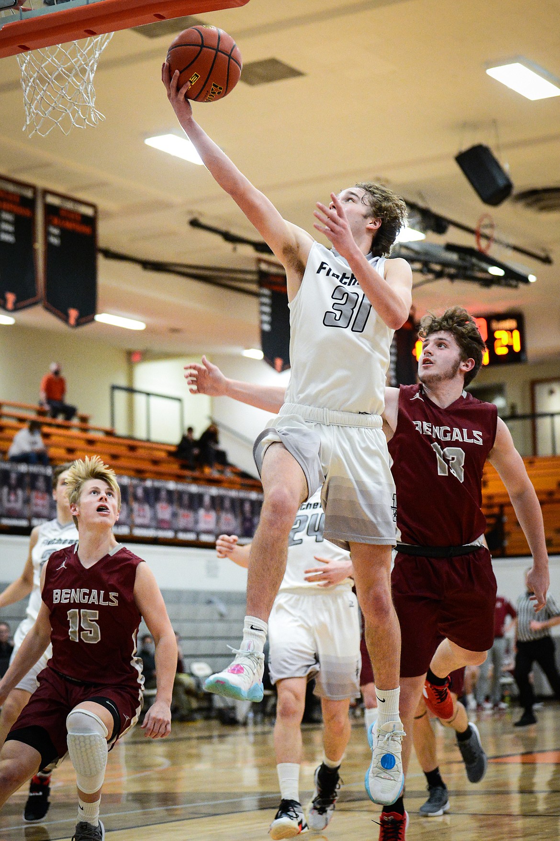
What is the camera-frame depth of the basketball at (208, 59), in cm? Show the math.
Edges: (203, 25), (203, 101)
Actual size across the line of sight ≈ 28.5 cm
Size in the image = 101 - 25 = 76 px
Focal length ≈ 1020 px
Depth = focal length * actual size / size in the image = 1020 * 28.5 / 76 = 382.5 cm
